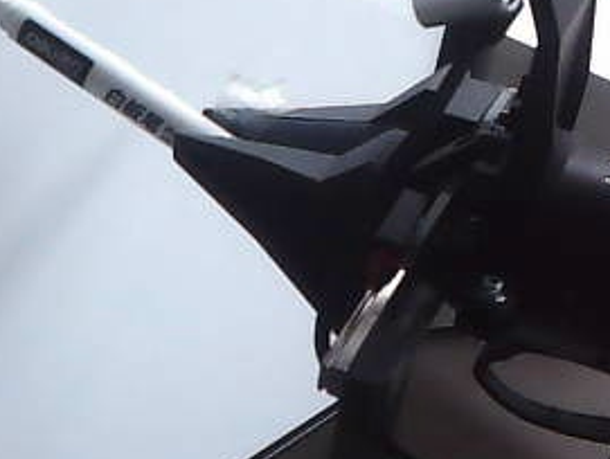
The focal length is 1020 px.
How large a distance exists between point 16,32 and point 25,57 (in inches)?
1.76

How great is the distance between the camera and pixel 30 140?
0.39m

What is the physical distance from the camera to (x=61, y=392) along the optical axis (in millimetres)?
477

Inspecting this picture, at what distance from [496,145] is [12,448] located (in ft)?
0.94

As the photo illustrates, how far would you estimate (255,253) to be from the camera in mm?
551

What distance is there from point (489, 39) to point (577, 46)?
2.6 cm

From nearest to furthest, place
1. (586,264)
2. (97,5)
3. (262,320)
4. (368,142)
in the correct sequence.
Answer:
(586,264) < (368,142) < (97,5) < (262,320)

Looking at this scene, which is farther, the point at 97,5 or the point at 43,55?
the point at 97,5

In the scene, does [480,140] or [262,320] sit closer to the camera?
[480,140]

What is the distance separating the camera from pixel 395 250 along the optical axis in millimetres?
273

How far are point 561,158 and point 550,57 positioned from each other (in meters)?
0.04

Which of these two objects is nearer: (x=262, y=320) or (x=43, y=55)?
(x=43, y=55)

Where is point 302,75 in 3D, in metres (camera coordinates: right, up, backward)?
(-0.001, 0.077, -0.509)

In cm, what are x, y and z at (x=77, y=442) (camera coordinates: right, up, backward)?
(-11.3, -10.6, -50.4)

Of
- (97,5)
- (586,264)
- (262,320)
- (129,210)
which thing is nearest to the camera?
(586,264)

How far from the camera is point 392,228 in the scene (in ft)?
0.91

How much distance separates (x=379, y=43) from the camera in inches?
21.58

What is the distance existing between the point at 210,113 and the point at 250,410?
32.8 centimetres

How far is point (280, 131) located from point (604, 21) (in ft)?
3.18

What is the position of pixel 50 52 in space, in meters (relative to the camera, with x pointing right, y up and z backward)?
(-0.083, 0.058, -0.324)

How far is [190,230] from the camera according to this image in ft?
1.63

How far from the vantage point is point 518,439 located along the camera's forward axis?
5.709 feet

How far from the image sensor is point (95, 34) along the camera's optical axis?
39.1 cm
